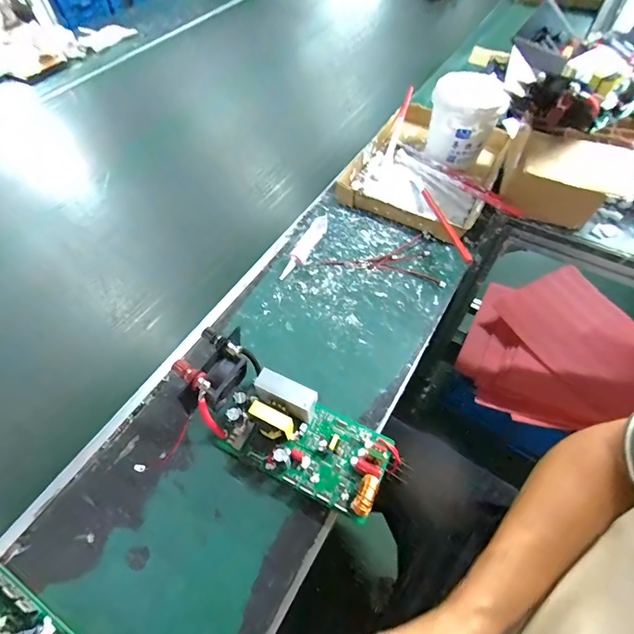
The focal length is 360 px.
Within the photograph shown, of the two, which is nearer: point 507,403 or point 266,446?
point 266,446

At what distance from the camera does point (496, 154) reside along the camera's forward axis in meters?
0.803

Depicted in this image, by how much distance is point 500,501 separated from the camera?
54.8 centimetres

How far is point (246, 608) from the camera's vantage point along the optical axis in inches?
13.66

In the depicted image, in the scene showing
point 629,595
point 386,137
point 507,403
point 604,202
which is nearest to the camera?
point 629,595

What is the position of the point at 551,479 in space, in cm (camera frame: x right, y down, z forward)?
(22.7, 15.7, 34.5)

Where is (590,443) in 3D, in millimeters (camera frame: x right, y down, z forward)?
(268, 124, 349)

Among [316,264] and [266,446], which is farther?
[316,264]

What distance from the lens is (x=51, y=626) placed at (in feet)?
1.094

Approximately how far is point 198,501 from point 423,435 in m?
0.402

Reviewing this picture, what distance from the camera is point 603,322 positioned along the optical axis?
92.4cm

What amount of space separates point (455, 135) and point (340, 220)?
0.876 ft

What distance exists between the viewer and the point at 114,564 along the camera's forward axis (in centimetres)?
36.4

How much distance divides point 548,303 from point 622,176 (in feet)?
1.820

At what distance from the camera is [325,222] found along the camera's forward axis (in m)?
0.600

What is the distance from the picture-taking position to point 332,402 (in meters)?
0.444

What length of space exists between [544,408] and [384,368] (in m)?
0.616

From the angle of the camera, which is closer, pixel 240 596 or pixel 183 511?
pixel 240 596

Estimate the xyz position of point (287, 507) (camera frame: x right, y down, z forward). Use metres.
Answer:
(-0.032, 0.208, 0.389)

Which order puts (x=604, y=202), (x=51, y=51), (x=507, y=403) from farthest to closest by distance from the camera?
1. (x=51, y=51)
2. (x=507, y=403)
3. (x=604, y=202)

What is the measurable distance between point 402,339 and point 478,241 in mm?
243

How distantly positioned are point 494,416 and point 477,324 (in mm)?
282

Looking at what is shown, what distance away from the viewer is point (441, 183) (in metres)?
0.657
